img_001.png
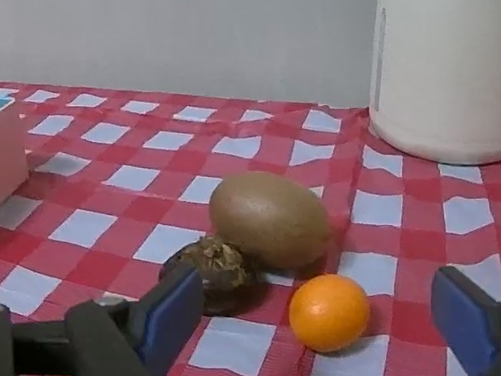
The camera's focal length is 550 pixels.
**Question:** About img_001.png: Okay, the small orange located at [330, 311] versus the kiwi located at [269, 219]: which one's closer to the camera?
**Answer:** the small orange

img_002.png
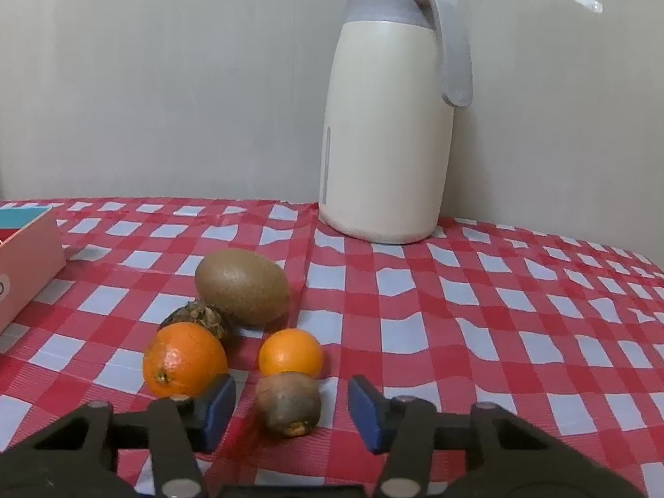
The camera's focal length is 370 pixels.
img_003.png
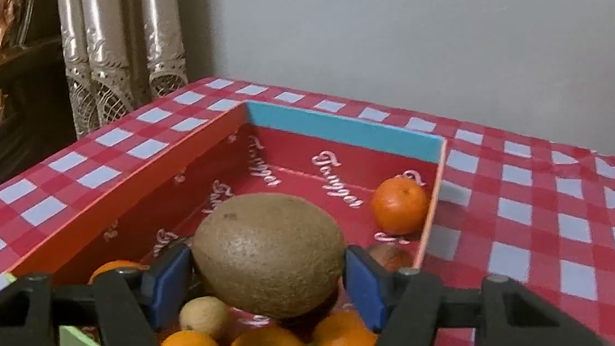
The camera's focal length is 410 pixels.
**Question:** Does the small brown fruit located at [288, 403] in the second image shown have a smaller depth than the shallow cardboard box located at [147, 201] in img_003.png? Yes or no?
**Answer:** yes

